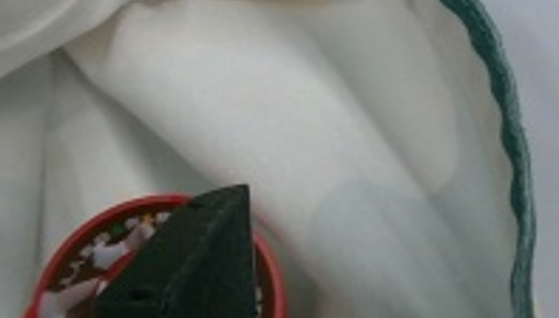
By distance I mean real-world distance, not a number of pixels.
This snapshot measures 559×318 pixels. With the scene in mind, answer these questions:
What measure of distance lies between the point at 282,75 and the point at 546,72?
0.16m

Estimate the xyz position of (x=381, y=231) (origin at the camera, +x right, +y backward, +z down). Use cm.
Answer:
(3.0, -17.8, 2.1)

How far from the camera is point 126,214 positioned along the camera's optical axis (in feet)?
0.58

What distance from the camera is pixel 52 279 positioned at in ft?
0.55

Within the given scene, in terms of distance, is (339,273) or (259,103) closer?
(339,273)

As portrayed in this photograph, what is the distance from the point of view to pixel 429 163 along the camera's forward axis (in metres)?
0.19

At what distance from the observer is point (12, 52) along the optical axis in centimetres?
21.7

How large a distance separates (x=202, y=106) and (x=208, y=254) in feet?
0.43

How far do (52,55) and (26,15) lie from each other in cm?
7.9

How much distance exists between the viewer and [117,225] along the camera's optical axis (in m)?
0.17

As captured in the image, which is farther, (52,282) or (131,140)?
(131,140)

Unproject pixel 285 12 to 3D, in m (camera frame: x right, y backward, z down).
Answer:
(0.003, -0.232, -0.054)

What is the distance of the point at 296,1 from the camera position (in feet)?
0.76

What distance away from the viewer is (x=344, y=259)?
0.18 m

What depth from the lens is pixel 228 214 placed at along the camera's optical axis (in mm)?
93

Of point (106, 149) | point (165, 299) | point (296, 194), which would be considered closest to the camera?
point (165, 299)

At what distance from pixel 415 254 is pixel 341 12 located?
0.10 meters

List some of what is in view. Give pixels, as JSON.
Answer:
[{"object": "candy tub", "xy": [265, 273]}]
